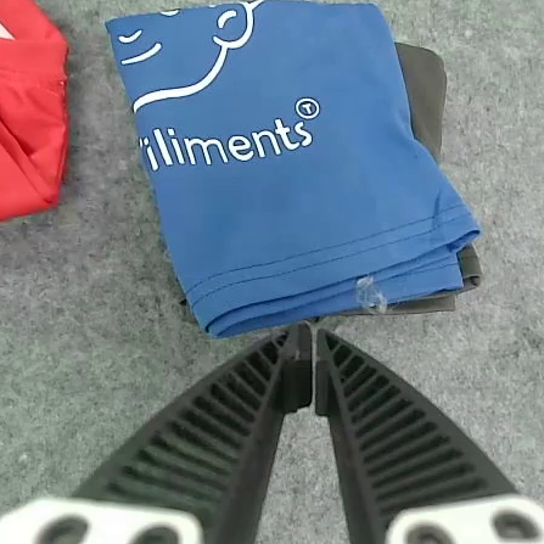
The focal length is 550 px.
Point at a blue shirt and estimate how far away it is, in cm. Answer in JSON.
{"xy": [278, 203], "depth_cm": 25.9}
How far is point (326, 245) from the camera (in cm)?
25.9
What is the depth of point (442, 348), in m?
0.323
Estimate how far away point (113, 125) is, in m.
0.275
